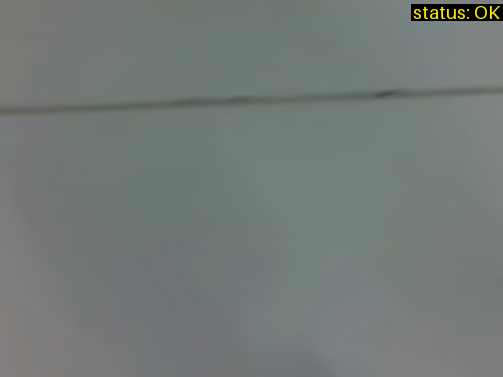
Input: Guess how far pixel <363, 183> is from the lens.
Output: 36.7 centimeters
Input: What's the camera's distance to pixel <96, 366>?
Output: 23.5 centimeters
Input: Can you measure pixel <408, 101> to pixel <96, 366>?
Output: 27.4 centimeters
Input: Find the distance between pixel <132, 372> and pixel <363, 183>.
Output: 16.8 centimeters
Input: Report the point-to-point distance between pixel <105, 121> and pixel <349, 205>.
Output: 11.7 centimeters
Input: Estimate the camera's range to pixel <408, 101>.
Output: 44.7 centimeters
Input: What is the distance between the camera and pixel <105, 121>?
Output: 31.8 centimeters
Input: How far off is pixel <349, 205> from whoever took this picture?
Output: 35.1 centimeters
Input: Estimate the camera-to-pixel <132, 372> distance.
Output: 23.9 centimeters
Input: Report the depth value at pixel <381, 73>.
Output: 45.7 centimeters
